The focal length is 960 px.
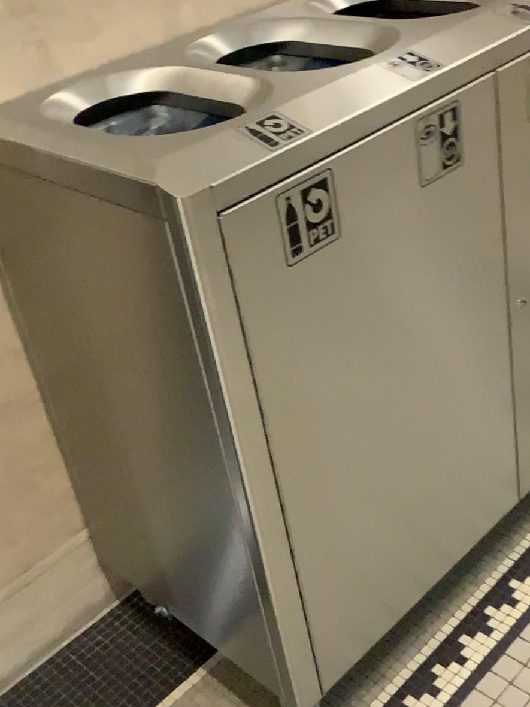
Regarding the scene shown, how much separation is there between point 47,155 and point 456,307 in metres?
0.66

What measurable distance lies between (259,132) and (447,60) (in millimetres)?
331

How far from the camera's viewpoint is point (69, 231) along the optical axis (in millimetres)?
1307

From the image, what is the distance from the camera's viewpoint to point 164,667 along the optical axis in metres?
1.81

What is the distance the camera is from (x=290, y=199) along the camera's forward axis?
46.1 inches

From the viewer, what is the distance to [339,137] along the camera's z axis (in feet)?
3.93

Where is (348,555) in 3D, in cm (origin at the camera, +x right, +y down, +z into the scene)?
(13, 31, 149)

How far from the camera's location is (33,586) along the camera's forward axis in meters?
1.83

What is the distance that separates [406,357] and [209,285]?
0.43 metres

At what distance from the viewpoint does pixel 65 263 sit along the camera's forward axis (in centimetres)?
138

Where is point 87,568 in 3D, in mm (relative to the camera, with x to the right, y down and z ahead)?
(-344, 418, 1912)

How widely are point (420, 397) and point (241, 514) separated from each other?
14.1 inches

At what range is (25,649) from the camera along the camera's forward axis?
1860 millimetres

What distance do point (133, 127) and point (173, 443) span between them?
49cm

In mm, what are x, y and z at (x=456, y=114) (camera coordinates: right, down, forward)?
(274, -342, 1340)

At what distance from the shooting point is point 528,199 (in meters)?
1.54

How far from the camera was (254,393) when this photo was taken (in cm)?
123
